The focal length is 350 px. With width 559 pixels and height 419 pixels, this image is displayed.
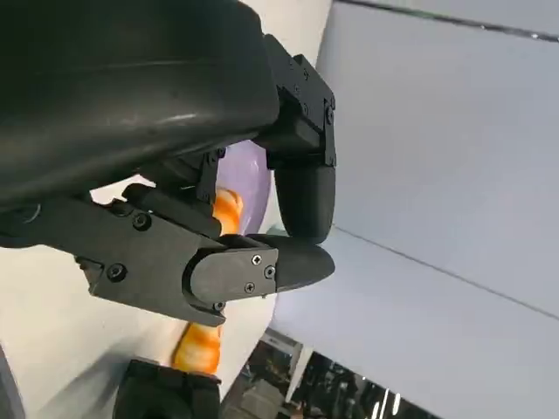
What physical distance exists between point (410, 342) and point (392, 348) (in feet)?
0.157

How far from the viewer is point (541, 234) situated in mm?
524

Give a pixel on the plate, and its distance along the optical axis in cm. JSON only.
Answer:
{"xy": [249, 175], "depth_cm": 46.0}

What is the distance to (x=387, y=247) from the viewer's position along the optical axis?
0.666m

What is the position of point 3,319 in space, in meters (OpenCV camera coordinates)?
(-0.170, 0.066, 0.206)

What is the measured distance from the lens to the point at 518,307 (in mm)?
592

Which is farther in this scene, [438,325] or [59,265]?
[438,325]

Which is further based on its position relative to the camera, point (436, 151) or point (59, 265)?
point (436, 151)

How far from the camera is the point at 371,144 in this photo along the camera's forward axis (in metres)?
0.593

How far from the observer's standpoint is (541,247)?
1.747 feet

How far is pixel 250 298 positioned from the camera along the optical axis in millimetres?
690

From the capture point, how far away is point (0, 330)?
20.7 cm

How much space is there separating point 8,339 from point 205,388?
0.184m

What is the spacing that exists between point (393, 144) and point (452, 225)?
17.2 centimetres

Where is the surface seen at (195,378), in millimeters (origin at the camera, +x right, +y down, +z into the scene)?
(-89, 169, 344)

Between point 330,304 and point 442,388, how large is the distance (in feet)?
0.982

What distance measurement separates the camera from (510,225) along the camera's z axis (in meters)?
0.539

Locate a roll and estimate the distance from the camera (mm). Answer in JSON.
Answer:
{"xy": [227, 211], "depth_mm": 374}

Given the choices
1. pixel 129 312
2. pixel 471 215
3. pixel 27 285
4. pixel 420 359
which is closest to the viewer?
pixel 27 285
